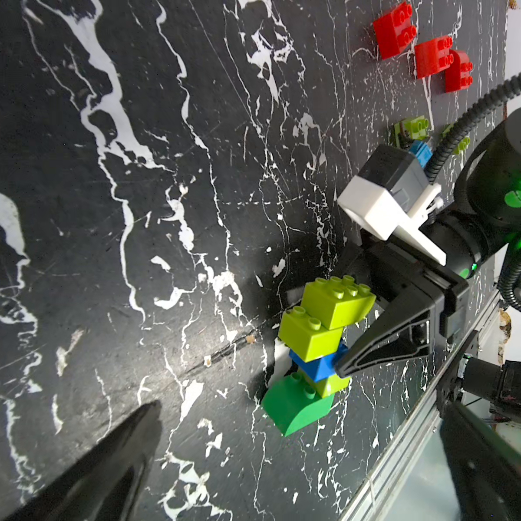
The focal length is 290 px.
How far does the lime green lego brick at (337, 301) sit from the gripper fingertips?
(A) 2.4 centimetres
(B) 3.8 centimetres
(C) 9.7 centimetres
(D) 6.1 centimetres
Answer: (C) 9.7 centimetres
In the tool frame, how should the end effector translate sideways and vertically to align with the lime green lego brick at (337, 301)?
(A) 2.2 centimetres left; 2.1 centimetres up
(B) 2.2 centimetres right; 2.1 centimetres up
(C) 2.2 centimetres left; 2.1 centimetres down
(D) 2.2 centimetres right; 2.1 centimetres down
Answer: (D) 2.2 centimetres right; 2.1 centimetres down
